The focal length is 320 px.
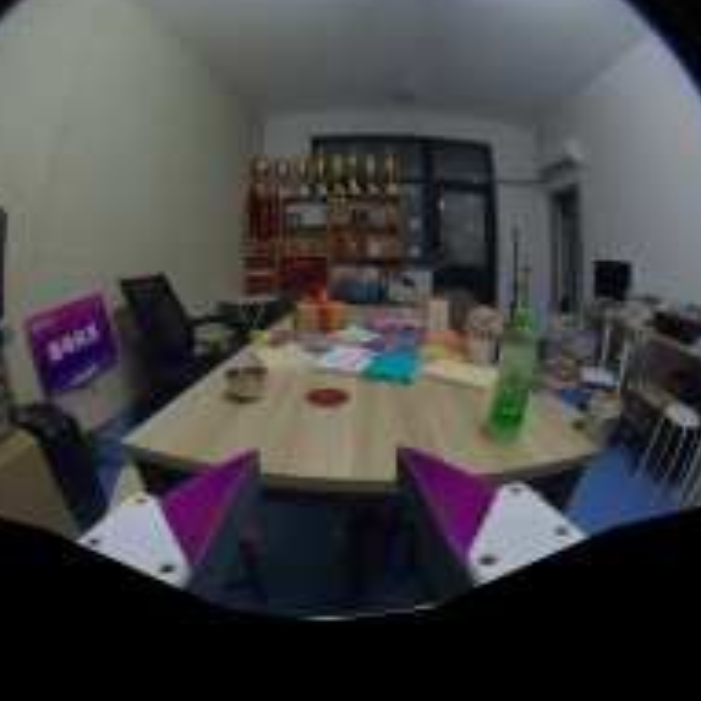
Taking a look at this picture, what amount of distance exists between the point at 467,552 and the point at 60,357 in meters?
1.76

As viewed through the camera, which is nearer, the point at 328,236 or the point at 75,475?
the point at 75,475

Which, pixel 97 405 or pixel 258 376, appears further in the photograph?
pixel 97 405

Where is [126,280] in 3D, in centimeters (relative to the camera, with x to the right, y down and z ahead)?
(-121.1, -36.2, 140.1)

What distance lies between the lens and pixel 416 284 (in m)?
3.66

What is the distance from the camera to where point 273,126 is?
3.28 m

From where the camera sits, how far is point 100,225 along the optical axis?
1.30 meters

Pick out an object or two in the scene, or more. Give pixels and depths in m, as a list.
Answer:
- shelf (328,222): 3.394 m
- pink sheet (328,398): 0.671 m
- long wooden table (302,434): 0.519 m
- purple sign (71,343): 1.160 m
- green bottle (511,376): 0.452 m

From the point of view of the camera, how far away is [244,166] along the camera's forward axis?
309.6 centimetres

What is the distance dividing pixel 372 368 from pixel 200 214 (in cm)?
244.0

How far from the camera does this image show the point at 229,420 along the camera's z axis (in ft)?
1.80

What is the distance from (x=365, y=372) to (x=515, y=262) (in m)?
3.75

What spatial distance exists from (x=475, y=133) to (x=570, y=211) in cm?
157.1

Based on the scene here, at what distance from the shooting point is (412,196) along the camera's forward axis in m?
3.54

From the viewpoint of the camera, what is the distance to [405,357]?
90.8 cm

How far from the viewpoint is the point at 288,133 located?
3307 millimetres

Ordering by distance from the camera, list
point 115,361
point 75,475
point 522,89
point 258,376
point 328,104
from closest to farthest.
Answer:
point 258,376 < point 75,475 < point 115,361 < point 522,89 < point 328,104

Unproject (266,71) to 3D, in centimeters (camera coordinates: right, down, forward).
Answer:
(-74.6, -261.0, 205.4)
